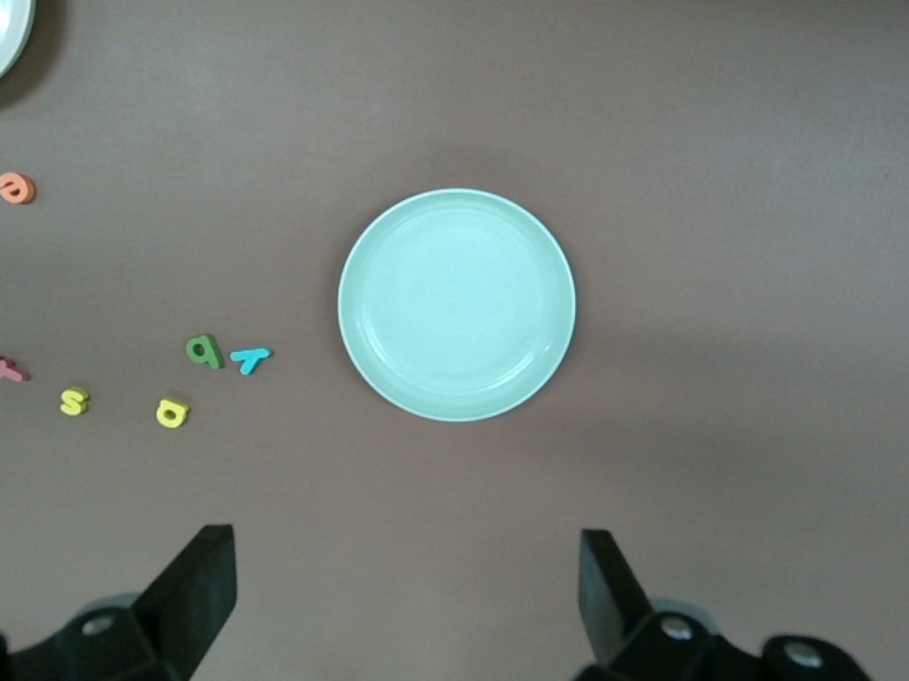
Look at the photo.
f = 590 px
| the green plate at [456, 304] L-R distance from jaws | right by 18 mm |
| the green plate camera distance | 509 mm |
